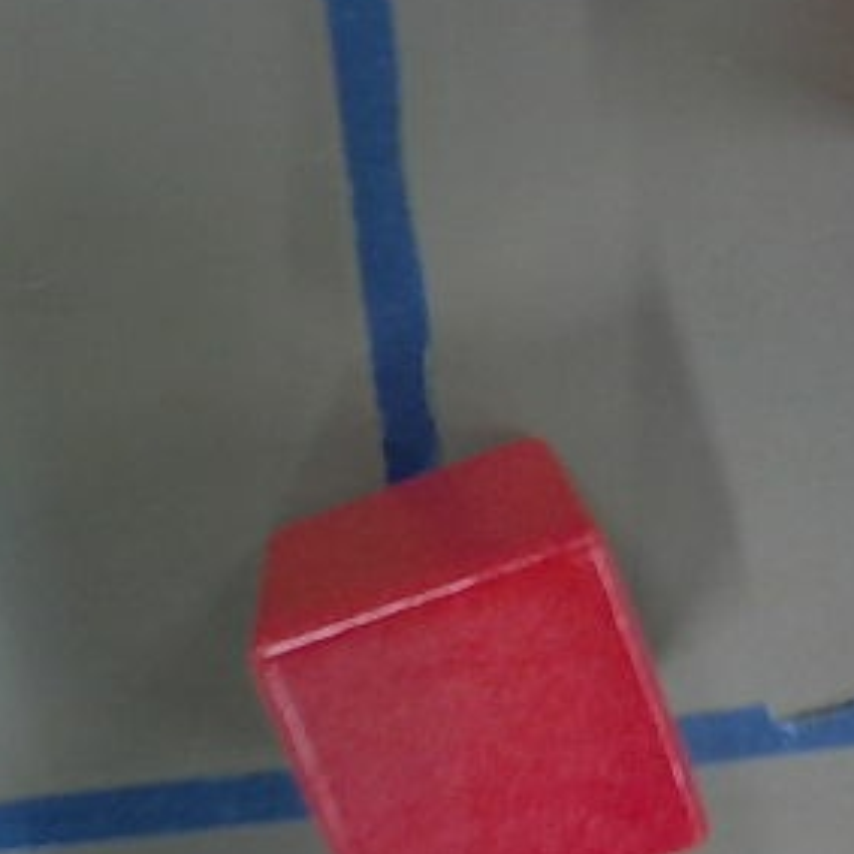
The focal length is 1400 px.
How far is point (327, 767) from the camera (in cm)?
19.1
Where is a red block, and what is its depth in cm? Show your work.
Pixel: (451, 659)
Edges: (291, 758), (637, 632)
Size in pixels = √((637 − 291)² + (758 − 632)²) = 368 px
True size ≈ 5.0 cm
Depth = focal length × true size ÷ size in pixels = 1400 × 5.0 ÷ 368 = 19.0 cm
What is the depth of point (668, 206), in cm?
21.7
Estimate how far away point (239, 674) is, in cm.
23.4
